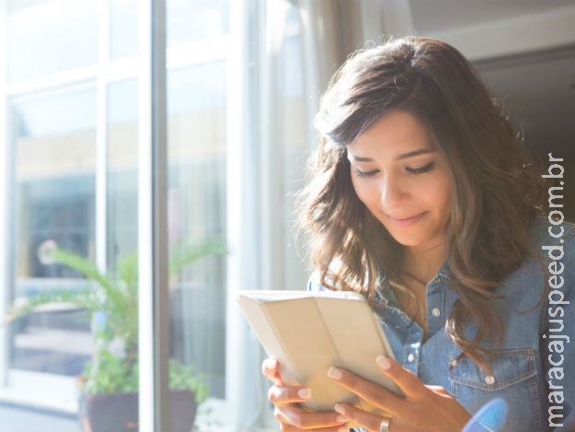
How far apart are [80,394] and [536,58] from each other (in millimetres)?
1692

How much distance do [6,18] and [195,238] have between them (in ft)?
3.21

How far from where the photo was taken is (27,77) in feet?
6.57

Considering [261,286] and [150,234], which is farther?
[261,286]

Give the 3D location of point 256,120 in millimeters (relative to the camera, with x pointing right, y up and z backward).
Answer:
(-112, 342, -2096)

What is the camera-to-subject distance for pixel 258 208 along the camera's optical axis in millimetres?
2043

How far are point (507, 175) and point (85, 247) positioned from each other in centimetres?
164

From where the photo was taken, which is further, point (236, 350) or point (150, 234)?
point (236, 350)

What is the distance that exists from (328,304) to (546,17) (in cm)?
79

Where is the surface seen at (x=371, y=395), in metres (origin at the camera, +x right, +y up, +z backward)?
(0.10, -0.21, -0.68)

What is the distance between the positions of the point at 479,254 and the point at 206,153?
1443 millimetres

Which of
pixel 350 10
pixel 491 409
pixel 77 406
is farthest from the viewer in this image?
pixel 77 406

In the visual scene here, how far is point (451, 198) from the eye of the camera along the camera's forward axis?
0.86m

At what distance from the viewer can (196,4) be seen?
221 centimetres

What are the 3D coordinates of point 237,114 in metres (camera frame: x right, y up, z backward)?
(-0.18, 0.36, -2.11)

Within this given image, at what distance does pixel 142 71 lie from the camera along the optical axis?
6.36 feet

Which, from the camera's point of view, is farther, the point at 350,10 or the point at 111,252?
the point at 111,252

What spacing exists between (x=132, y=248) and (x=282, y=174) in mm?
609

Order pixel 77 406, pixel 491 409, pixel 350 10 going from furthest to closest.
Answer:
pixel 77 406, pixel 350 10, pixel 491 409

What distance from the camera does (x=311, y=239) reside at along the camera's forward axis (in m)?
1.10

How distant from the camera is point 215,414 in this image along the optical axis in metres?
2.12

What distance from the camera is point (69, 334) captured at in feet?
6.70

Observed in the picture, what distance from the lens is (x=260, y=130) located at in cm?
205
